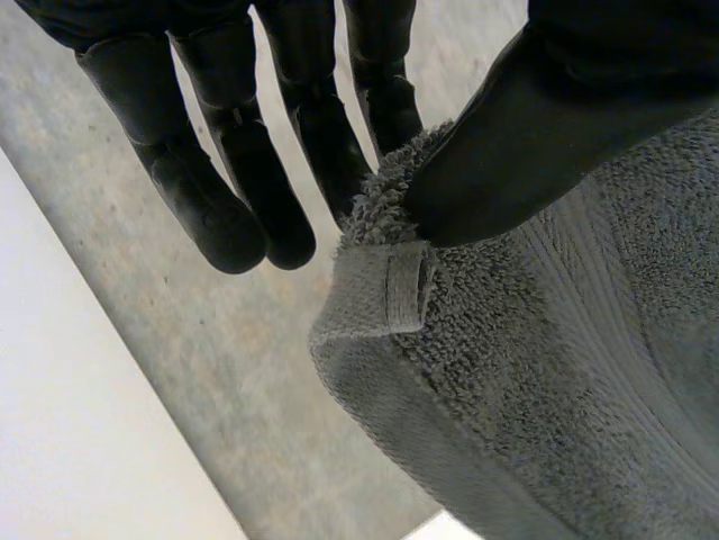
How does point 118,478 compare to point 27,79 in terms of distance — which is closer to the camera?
point 118,478

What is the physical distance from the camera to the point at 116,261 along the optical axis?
28.57 inches

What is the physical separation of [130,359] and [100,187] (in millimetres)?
293

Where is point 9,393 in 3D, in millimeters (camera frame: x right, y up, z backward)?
(-363, -123, -451)

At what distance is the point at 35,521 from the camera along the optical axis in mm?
393

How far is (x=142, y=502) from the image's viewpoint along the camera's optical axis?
526 mm

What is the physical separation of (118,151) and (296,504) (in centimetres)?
65.3

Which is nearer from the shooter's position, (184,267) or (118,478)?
(118,478)

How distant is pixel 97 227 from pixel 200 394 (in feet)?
1.070

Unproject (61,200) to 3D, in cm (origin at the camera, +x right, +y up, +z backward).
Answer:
(-50.1, 12.2, -73.2)

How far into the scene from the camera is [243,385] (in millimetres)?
713

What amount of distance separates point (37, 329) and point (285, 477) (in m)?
0.414

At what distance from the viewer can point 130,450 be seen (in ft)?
1.849

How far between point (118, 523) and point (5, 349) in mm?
227

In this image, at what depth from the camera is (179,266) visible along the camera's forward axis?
2.381ft

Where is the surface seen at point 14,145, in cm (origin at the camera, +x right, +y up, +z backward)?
(-58.4, 21.6, -73.6)

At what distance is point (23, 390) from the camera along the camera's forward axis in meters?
0.468

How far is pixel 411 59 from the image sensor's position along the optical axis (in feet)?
2.479

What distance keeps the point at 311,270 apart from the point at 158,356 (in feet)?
0.932

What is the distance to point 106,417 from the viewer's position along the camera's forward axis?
0.560 metres
